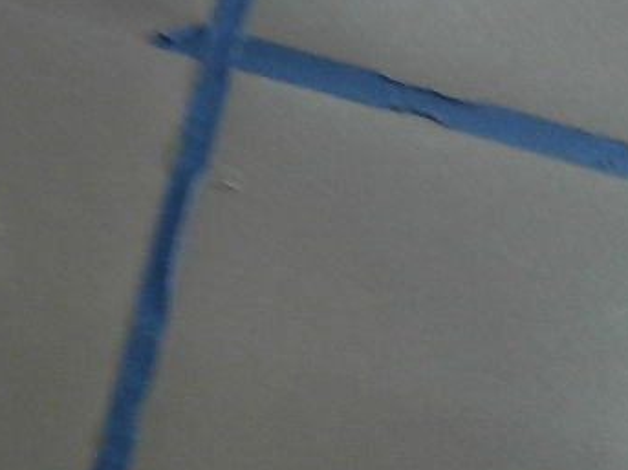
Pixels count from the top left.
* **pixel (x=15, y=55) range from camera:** 23.1 centimetres
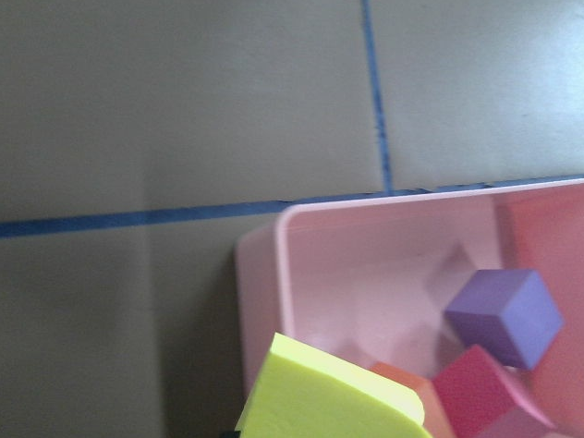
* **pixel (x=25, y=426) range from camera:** 25.4 centimetres
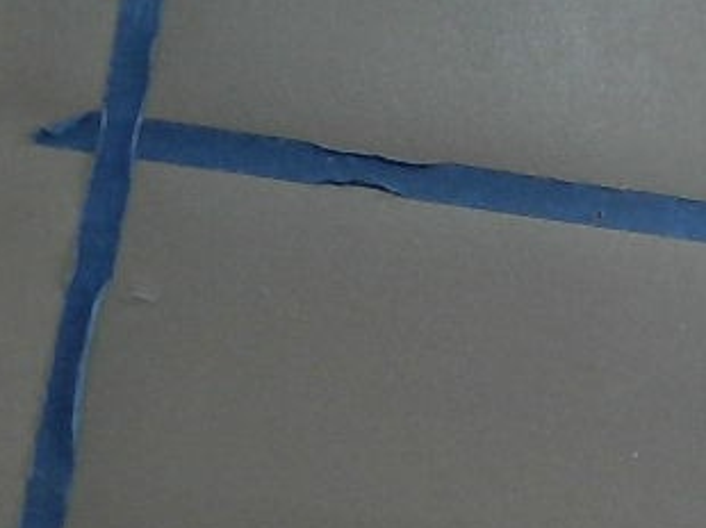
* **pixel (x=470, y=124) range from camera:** 25.6 centimetres
